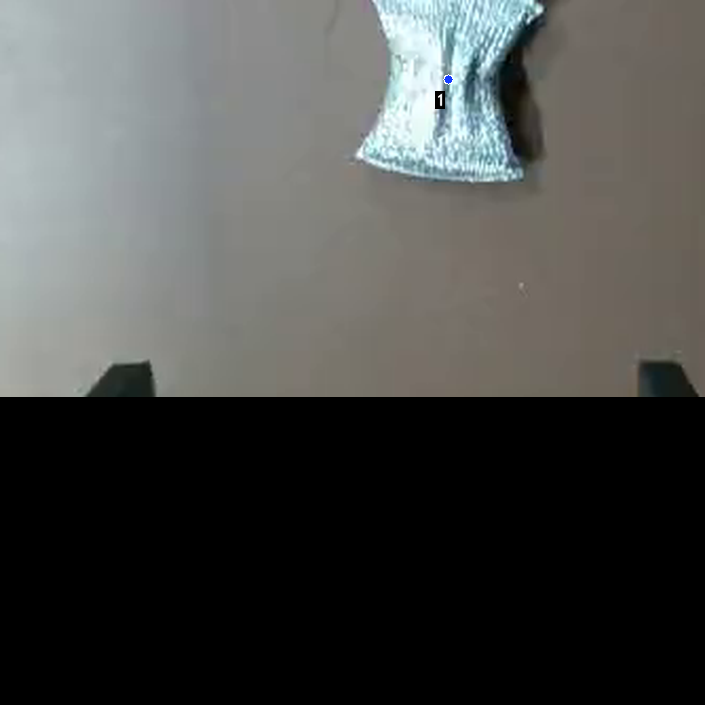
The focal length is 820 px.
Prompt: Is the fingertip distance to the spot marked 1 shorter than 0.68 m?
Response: Yes.

